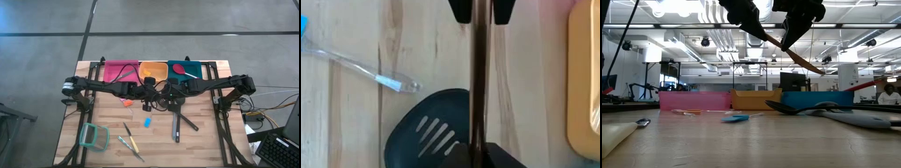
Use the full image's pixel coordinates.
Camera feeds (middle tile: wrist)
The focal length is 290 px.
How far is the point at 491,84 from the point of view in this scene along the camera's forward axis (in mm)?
298

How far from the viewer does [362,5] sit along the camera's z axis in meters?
0.28

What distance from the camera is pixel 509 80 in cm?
30.4

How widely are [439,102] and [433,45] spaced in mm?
65

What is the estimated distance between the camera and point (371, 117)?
0.858 feet

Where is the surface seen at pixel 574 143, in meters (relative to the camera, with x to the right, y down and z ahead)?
(0.129, 0.062, 0.290)

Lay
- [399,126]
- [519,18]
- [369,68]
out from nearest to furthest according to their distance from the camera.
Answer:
[399,126] → [369,68] → [519,18]

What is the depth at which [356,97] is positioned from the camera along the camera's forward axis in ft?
0.86

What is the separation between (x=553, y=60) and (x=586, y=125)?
0.288 ft

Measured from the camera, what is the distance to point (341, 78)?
0.859 ft

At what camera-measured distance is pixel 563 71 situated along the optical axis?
0.32 m

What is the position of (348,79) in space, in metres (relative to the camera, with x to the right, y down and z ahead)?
(-0.093, -0.004, 0.263)

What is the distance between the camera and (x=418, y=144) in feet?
0.85

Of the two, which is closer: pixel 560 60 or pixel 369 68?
pixel 369 68

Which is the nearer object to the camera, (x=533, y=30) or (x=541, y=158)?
(x=541, y=158)

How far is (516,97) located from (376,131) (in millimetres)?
147

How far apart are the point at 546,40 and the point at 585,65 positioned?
0.06m

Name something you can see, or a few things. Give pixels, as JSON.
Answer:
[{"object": "utensil", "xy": [475, 129]}]
